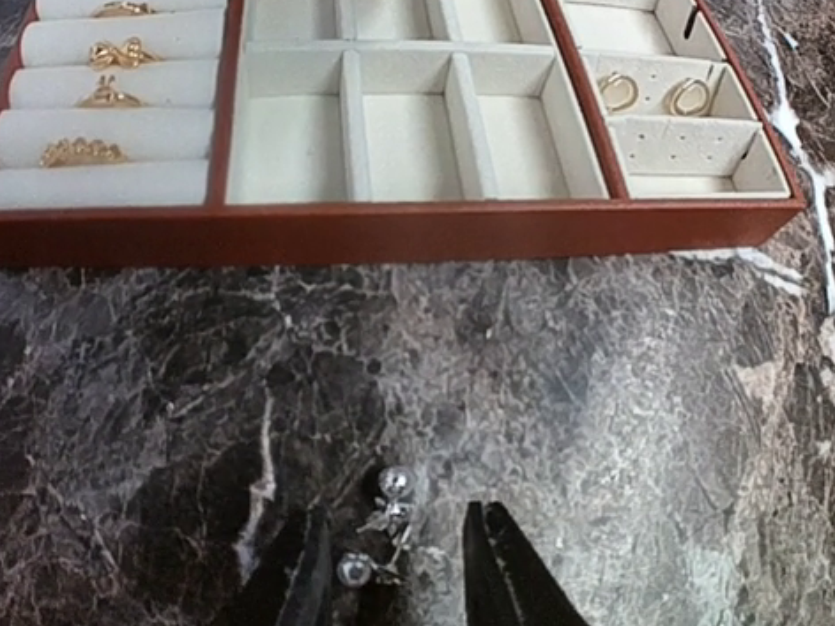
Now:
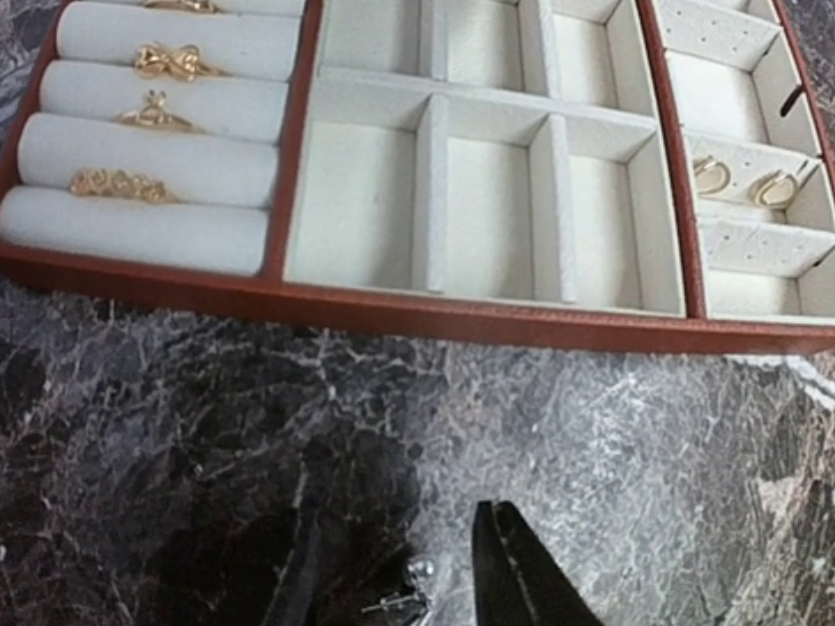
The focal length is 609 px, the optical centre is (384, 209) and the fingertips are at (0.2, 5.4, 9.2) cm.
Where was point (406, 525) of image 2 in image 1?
[375, 439]
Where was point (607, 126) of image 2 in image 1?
[509, 59]
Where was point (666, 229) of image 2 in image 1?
[578, 132]
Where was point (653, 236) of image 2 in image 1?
[571, 146]
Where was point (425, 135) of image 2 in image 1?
[344, 89]
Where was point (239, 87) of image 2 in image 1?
[177, 66]
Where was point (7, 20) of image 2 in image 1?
out of view
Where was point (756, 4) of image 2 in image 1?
out of view
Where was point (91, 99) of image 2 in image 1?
[52, 93]
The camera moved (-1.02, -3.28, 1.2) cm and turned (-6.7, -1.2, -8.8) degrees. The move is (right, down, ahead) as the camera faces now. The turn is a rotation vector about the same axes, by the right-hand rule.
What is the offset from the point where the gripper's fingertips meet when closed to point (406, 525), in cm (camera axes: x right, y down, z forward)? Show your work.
In image 1: (375, 439)
Lens distortion: too large to triangulate
Depth by eye ~ 11.6 cm
Right of the camera ~ 0.5 cm
Down from the camera ~ 6.6 cm
From the fingertips = (right, down, depth) - fingertips = (0.5, 6.6, 11.6) - (0.2, 5.4, 9.2) = (0.3, 1.2, 2.4) cm
Between the fingers? no
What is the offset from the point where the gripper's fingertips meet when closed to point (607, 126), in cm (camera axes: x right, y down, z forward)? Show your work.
In image 1: (509, 59)
Lens distortion: small
Without the rotation = (509, 59) rotated by (6.7, 1.2, 8.8) degrees = (555, 3)
Shift in y = 3 - 126 = -123 px
Pixels from centre = 3 - 209 = -206 px
Depth = (focal length * move down - pixels from centre * move ahead) / shift = (609 * (-3.28) - (-206) * 1.2) / (-123) = (-1997.52 - (-247.2)) / (-123) = -1750.32 / (-123) = 14.2 cm
Right of the camera ~ 5.5 cm
Down from the camera ~ -2.0 cm
From the fingertips = (right, down, depth) - fingertips = (5.5, -2.0, 14.2) - (0.2, 5.4, 9.2) = (5.3, -7.4, 5.0) cm
Between the fingers? no
